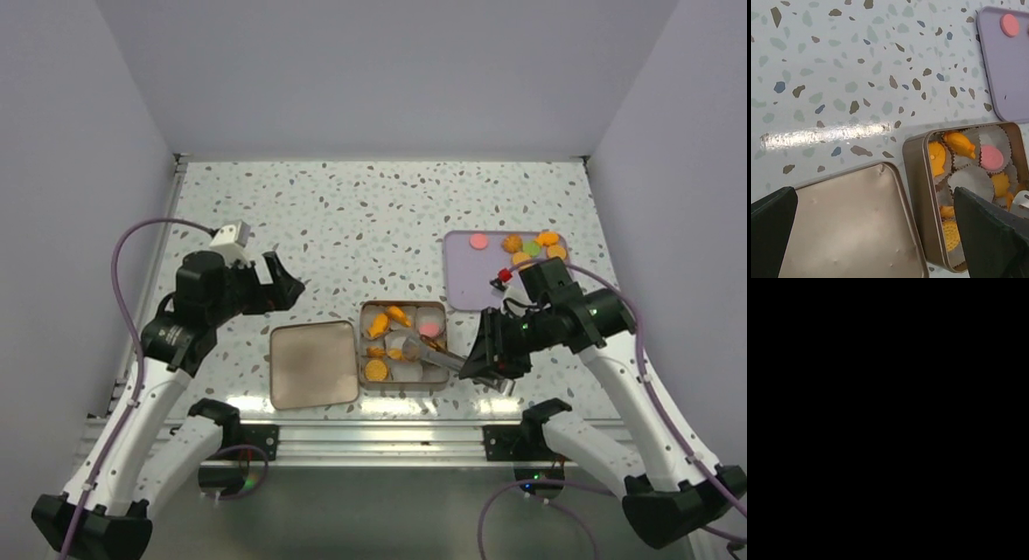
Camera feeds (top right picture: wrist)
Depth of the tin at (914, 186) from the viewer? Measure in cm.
Roughly 37.1 cm.
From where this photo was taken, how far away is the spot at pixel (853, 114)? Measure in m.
That's 0.364 m.
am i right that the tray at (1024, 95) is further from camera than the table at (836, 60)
yes
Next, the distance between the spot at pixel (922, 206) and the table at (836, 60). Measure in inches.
About 8.9 in apart.
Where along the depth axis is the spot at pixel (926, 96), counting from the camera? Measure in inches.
Around 16.7 in.
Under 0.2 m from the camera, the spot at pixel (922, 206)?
no
